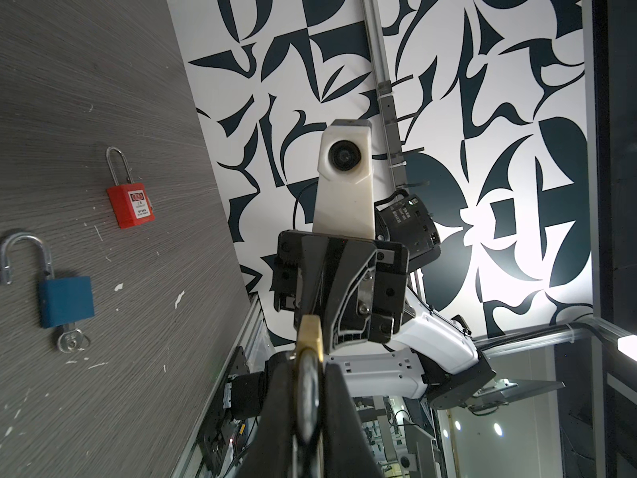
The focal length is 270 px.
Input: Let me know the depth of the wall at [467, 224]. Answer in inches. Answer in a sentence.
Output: The camera is 28.9in from the wall at [467, 224].
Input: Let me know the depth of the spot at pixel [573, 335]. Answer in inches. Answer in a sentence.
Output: The camera is 31.2in from the spot at pixel [573, 335].
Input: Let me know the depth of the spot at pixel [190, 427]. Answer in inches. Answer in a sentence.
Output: The camera is 14.0in from the spot at pixel [190, 427].
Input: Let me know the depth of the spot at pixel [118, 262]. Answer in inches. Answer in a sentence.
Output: The camera is 11.2in from the spot at pixel [118, 262].
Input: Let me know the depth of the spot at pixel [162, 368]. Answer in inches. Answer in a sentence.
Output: The camera is 12.7in from the spot at pixel [162, 368].
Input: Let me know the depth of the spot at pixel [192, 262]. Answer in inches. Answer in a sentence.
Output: The camera is 17.5in from the spot at pixel [192, 262].
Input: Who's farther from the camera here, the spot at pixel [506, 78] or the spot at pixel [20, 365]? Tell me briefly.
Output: the spot at pixel [506, 78]
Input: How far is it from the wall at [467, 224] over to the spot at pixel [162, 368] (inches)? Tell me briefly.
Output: Roughly 29.2in.
